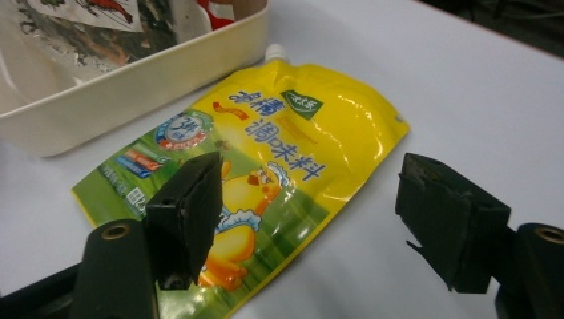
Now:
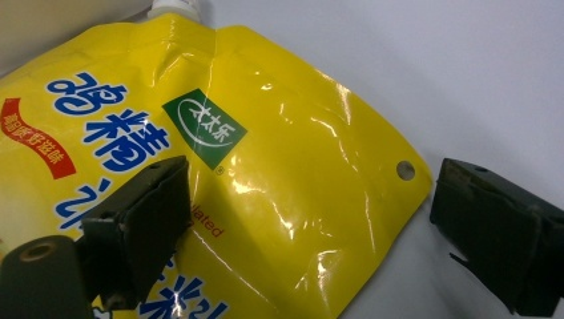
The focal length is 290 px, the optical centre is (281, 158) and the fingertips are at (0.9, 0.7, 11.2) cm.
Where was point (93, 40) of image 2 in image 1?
[239, 76]
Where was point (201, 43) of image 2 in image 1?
[291, 72]
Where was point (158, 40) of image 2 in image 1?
[271, 71]
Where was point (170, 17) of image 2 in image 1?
[275, 61]
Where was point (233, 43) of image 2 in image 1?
[307, 71]
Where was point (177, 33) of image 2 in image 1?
[280, 68]
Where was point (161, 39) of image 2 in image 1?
[272, 71]
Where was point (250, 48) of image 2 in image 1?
[316, 72]
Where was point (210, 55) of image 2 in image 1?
[296, 77]
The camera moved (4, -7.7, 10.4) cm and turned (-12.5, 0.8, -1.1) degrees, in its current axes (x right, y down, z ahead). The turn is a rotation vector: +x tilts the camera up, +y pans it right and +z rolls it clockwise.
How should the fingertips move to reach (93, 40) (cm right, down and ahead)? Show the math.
Match in image 1: (239, 76)
Lens distortion: small
With the camera's turn undone = (239, 76) rotated by (12.5, -0.8, 1.1) degrees = (233, 1)
Shift in x = 233 - 93 = 140 px
Pixels from centre = 233 - 281 = -48 px
Depth = (focal length * move right - pixels from centre * move ahead) / shift = (290 * 4 - (-48) * 10.4) / 140 = (1160 - (-499.2)) / 140 = 1659.2 / 140 = 11.9 cm
Right of the camera = (x - centre x) * depth / focal length = (93 - 281) * 11.9 / 290 = -7.7 cm
Down from the camera = (y - centre y) * depth / focal length = (40 - 158) * 11.9 / 290 = -4.8 cm
Offset = (right, down, depth) - fingertips = (-7.7, -4.8, 11.9) - (0.9, 0.7, 11.2) = (-8.6, -5.5, 0.7) cm
Between the fingers? no
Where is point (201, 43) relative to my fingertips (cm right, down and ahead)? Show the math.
Match in image 1: (291, 72)
Lens distortion: small
With the camera's turn undone = (291, 72) rotated by (12.5, -0.8, 1.1) degrees = (290, -3)
Shift in x = 290 - 201 = 89 px
Pixels from centre = 290 - 281 = 9 px
Depth = (focal length * move right - pixels from centre * move ahead) / shift = (290 * 4 - 9 * 10.4) / 89 = (1160 - 93.6) / 89 = 1066.4 / 89 = 12.0 cm
Right of the camera = (x - centre x) * depth / focal length = (201 - 281) * 12.0 / 290 = -3.3 cm
Down from the camera = (y - centre y) * depth / focal length = (43 - 158) * 12.0 / 290 = -4.8 cm
Offset = (right, down, depth) - fingertips = (-3.3, -4.8, 12.0) - (0.9, 0.7, 11.2) = (-4.2, -5.5, 0.8) cm
Between the fingers? no
